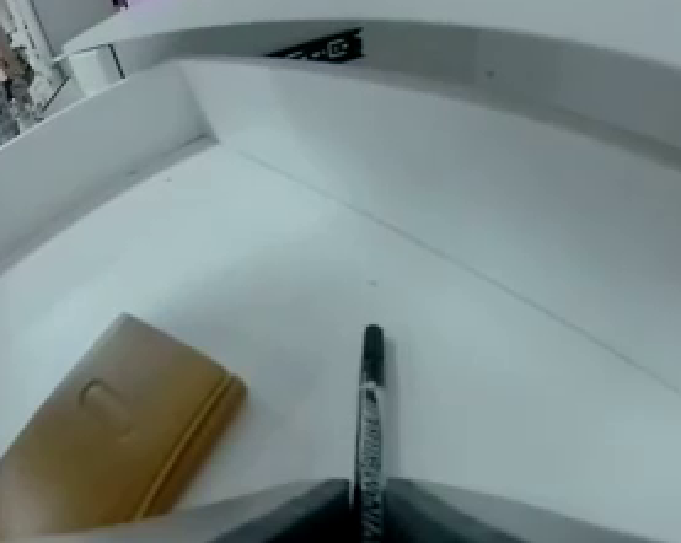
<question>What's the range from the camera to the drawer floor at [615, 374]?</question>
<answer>11.4 cm</answer>
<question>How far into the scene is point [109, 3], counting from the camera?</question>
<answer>195.0 cm</answer>
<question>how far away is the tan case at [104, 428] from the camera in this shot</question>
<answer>11.9 cm</answer>
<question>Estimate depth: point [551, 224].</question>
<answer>11.6 cm</answer>
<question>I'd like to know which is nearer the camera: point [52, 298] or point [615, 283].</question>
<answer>point [615, 283]</answer>
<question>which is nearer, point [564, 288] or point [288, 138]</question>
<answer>point [564, 288]</answer>
